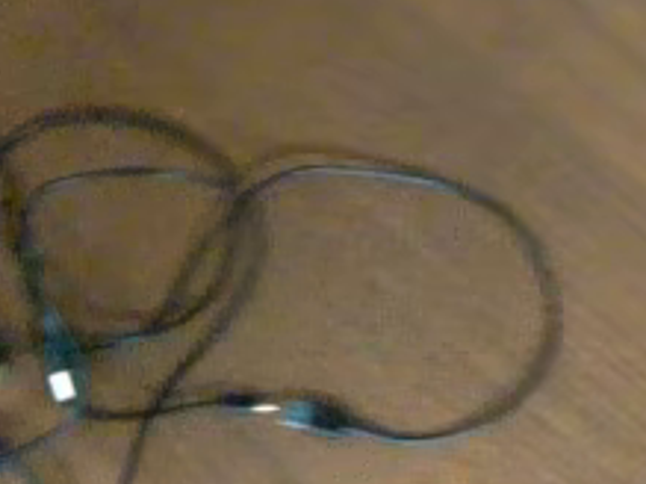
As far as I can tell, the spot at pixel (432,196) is 19 inches from the camera.
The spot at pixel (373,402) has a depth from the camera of 18 inches.
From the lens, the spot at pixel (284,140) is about 20 inches away.
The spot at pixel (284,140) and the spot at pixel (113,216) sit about 4 inches from each other.
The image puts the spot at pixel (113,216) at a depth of 20 inches.
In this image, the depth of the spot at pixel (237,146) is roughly 20 inches.
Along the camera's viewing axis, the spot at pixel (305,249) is 19 inches out.
